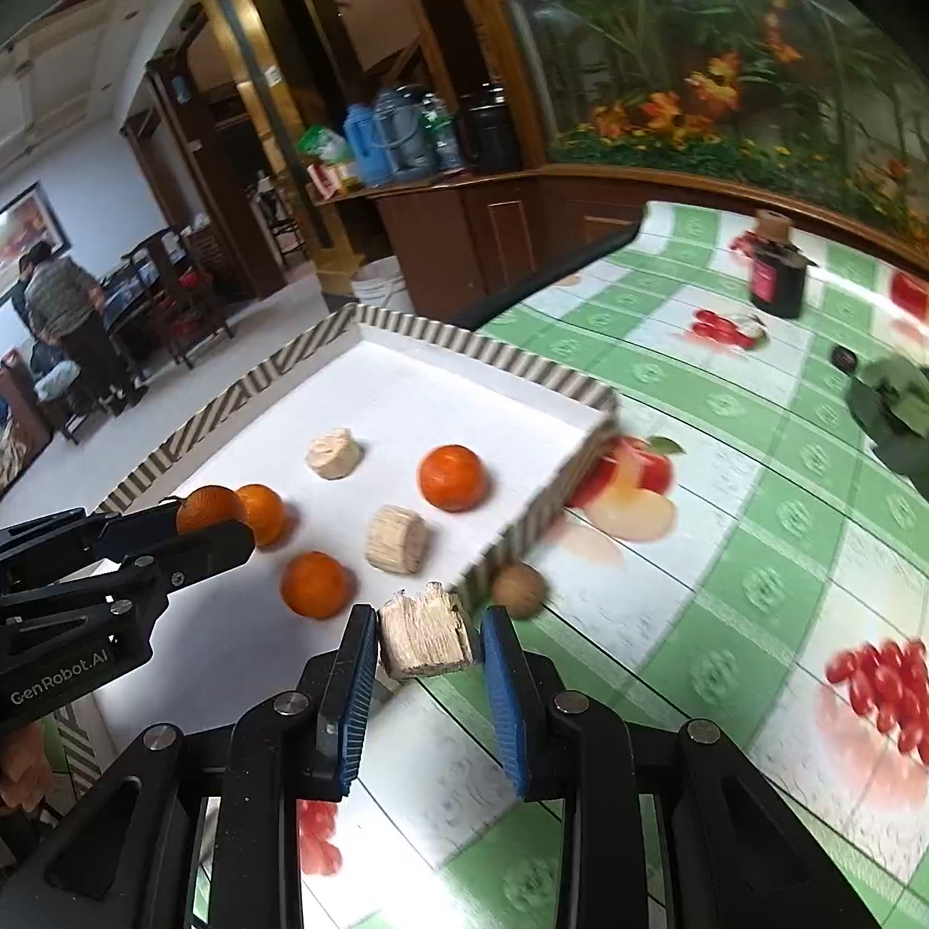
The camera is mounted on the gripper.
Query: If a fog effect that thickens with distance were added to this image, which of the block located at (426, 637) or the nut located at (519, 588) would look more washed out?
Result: The nut.
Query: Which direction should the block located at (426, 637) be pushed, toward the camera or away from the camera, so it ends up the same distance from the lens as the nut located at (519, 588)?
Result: Away from the camera.
